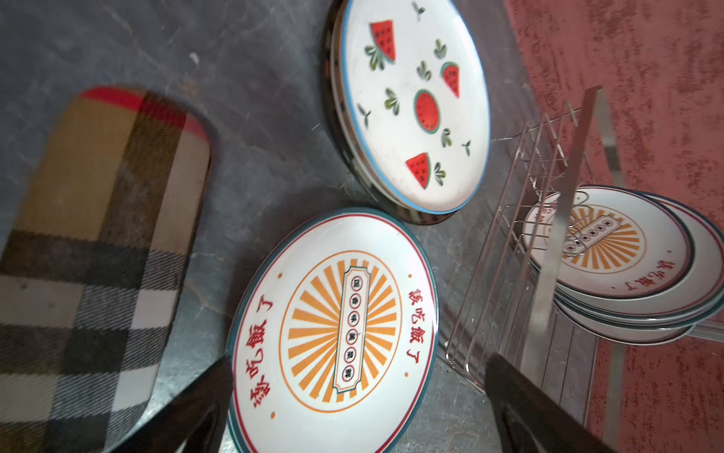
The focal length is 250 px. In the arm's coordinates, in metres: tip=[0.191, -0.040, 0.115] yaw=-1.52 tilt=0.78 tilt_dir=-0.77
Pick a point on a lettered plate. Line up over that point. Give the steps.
Lettered plate: at (330, 348)
Spot straight below the gripper: (272, 310)
Offset right in the picture ≈ 0.048 m
Offset up in the picture ≈ -0.036 m
Picture right, in the arm's axes = (cos(yaw), sin(yaw)) = (cos(-1.52), sin(-1.52)) = (0.051, -0.999)
Picture up, in the arm's axes = (-sin(yaw), cos(yaw)) = (0.999, 0.051)
Move = offset right · picture right + offset up · picture up = 0.048 · (0.051, -0.999) + (-0.036) · (0.999, 0.051) = (-0.034, -0.050) m
New position = tip + move = (0.191, -0.040) + (-0.034, -0.050) = (0.157, -0.090) m
Length of the move = √((-0.034)² + (-0.050)²) = 0.060 m
Lined up before the move (within 0.02 m)? 0.060 ≥ 0.02, so no
